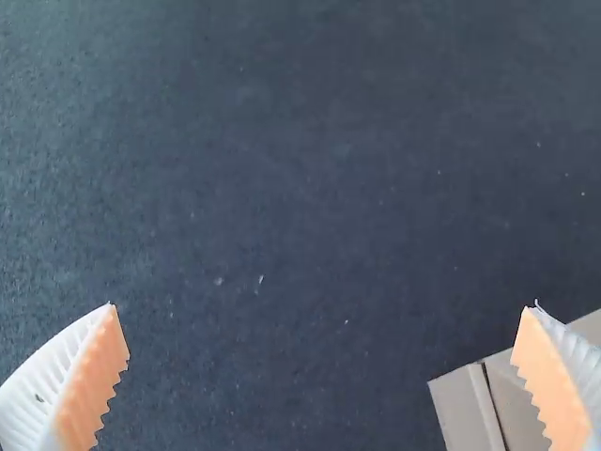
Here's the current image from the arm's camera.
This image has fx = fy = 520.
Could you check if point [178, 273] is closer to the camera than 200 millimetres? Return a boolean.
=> False
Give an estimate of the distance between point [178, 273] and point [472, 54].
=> 281 millimetres
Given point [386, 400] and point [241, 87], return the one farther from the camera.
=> Point [241, 87]
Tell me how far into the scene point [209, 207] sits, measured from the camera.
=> 327 millimetres
